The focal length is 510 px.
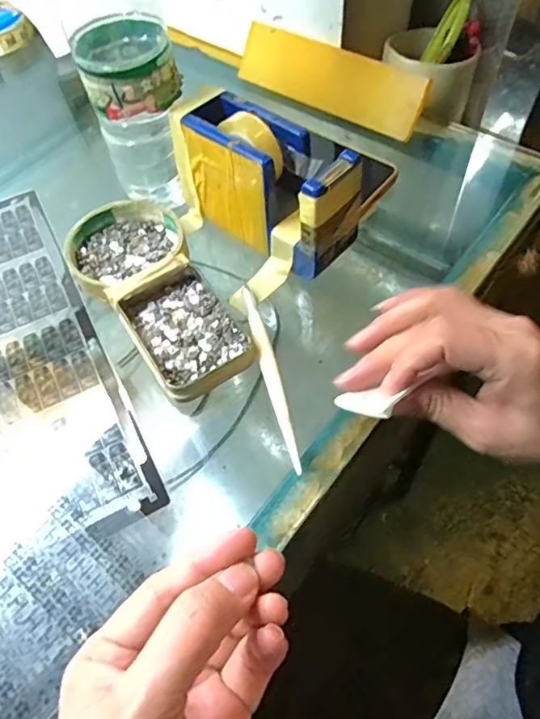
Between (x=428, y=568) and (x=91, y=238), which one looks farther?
(x=428, y=568)

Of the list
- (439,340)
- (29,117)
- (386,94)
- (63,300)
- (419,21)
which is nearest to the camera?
(439,340)

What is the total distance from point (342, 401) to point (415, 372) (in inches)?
1.73

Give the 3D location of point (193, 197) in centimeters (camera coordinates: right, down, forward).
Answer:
(-5.7, -12.2, 38.4)

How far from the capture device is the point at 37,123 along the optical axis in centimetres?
62.8

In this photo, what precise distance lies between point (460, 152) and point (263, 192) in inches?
8.82

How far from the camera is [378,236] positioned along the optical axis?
0.604 m

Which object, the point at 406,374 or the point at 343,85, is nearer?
the point at 406,374

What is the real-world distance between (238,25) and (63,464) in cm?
45.4

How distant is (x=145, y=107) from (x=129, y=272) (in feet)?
0.355

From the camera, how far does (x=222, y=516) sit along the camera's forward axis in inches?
17.80

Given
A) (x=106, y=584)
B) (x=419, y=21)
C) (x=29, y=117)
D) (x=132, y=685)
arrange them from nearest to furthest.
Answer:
(x=132, y=685) → (x=106, y=584) → (x=419, y=21) → (x=29, y=117)

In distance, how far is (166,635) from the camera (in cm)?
16.5

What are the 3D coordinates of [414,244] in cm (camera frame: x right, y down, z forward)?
(16.7, -13.3, 59.1)

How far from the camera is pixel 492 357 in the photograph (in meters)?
0.231

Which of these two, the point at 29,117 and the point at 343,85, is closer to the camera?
the point at 343,85

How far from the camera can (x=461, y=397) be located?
0.257m

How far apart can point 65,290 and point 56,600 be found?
0.204 metres

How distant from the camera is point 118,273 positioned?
1.191 ft

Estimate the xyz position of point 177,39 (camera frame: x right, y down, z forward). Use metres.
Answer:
(-0.100, -0.347, 0.555)

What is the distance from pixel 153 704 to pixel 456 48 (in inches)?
19.94

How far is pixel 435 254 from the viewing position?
0.578m

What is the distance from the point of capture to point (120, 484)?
11.12 inches
